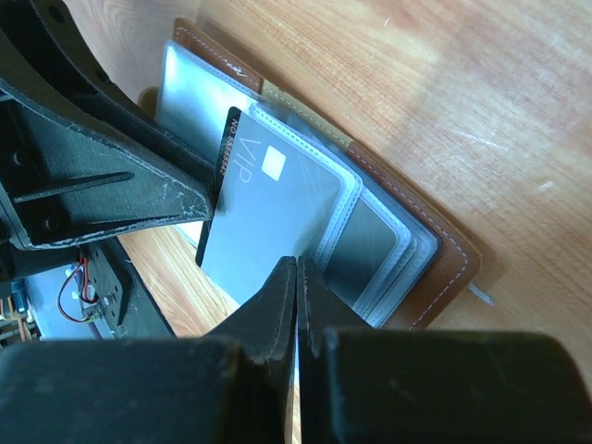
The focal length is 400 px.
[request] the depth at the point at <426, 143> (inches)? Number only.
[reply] 4.6
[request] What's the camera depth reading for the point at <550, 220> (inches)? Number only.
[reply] 3.9
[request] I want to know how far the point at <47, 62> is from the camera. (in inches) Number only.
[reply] 6.8
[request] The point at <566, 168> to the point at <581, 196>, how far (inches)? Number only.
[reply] 0.3
